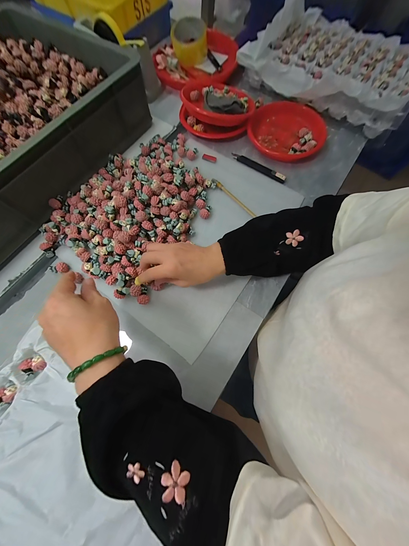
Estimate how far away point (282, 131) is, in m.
0.44
